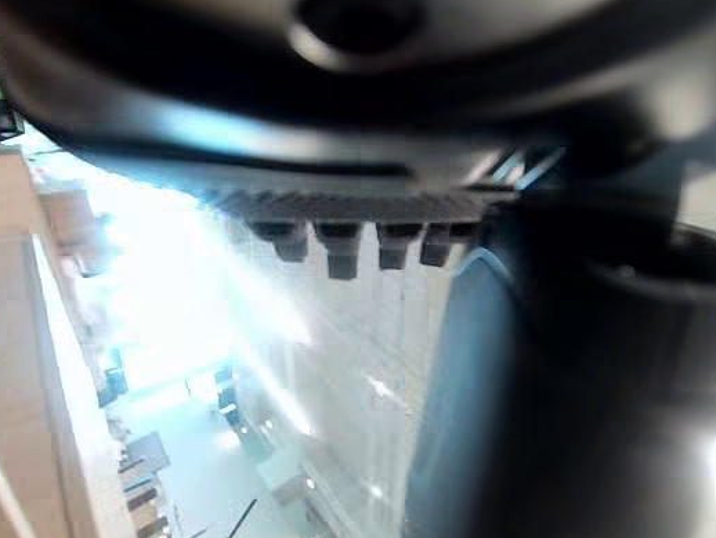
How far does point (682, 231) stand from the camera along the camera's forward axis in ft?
0.18

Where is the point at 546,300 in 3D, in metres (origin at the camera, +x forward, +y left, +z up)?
(0.060, -0.028, -0.005)

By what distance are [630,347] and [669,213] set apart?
0.02 m

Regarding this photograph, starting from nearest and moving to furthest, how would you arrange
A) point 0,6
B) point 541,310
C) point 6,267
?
point 0,6 → point 541,310 → point 6,267

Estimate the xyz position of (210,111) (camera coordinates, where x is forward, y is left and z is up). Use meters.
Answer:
(0.046, 0.016, 0.017)

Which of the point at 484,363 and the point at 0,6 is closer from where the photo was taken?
the point at 0,6

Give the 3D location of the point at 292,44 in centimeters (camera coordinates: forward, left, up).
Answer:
(4.6, 0.7, 2.3)

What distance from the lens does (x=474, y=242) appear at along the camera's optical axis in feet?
0.24

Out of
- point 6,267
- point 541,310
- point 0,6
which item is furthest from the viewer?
point 6,267

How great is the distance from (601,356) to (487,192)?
0.03 meters

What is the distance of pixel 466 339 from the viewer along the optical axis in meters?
0.06

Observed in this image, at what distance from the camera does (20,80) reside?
44 millimetres

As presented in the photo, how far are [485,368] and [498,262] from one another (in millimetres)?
18

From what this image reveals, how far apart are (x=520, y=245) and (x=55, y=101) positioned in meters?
0.06

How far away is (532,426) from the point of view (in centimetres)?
5.6

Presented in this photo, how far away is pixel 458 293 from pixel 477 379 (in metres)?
0.02

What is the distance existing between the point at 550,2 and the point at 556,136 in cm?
1.5

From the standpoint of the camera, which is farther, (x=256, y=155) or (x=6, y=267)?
(x=6, y=267)

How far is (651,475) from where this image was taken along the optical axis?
51 millimetres

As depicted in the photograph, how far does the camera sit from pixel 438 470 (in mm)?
64

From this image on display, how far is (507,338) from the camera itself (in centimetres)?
6.0

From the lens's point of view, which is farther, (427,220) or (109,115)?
(427,220)

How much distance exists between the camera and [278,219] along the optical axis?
6.9 cm
